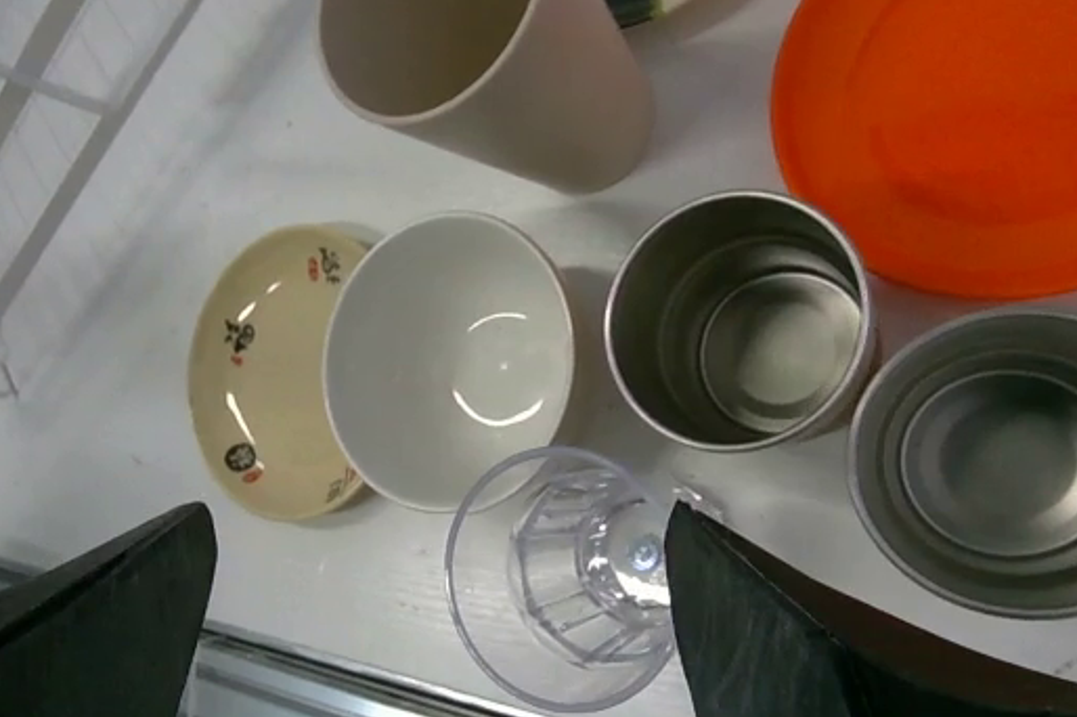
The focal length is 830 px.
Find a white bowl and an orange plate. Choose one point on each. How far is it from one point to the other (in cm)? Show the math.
White bowl: pixel (451, 334), depth ≈ 38.5 cm
Orange plate: pixel (948, 66), depth ≈ 27.9 cm
Difference across the image ≈ 19.0 cm
Depth difference = 38.5 − 27.9 = 10.6 cm
Total distance = √(difference across the image² + depth difference²) = √(19.0² + 10.6²) = 21.8 cm
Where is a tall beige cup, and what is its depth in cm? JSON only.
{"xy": [470, 38], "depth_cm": 31.6}
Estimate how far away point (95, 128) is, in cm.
45.3
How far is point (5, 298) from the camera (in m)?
0.518
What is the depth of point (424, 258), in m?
0.345
